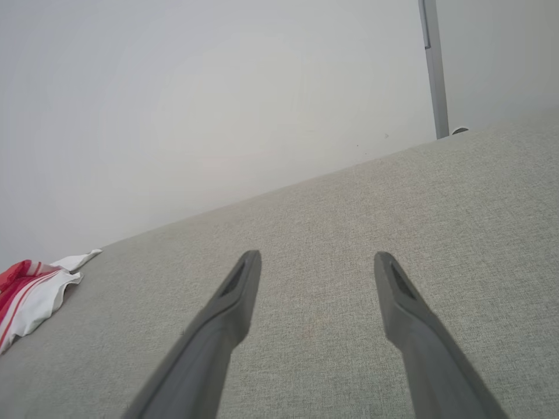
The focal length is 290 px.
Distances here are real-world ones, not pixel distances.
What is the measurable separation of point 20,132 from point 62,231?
0.941 ft

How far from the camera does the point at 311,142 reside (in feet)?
2.081

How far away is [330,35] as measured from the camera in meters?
0.521

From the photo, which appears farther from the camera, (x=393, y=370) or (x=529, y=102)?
(x=529, y=102)

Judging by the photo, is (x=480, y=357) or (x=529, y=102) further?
(x=529, y=102)

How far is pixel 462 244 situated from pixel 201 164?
1.964ft

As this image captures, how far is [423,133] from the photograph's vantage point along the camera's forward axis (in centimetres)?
58.5

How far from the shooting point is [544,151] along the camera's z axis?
27.7 centimetres

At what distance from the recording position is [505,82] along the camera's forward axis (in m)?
0.516

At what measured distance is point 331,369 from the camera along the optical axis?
0.644ft

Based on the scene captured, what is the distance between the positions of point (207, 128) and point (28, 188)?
0.531 meters

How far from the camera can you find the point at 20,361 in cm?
38.3

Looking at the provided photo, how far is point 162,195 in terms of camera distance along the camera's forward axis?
76.4 cm

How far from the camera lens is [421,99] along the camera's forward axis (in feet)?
1.814

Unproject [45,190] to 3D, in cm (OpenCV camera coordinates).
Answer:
(-60.4, -5.1, 80.3)

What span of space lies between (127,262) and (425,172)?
0.454 meters

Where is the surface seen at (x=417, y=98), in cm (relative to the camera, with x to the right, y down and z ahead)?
(27.8, -22.6, 55.2)

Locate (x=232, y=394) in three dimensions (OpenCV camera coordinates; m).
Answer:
(-0.034, 0.136, 0.215)

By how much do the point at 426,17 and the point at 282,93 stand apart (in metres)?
0.299

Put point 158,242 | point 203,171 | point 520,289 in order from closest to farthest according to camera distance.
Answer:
point 520,289
point 158,242
point 203,171

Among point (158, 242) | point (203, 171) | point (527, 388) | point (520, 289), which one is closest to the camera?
point (527, 388)

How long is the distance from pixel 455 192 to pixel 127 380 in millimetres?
360

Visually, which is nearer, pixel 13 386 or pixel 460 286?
pixel 460 286
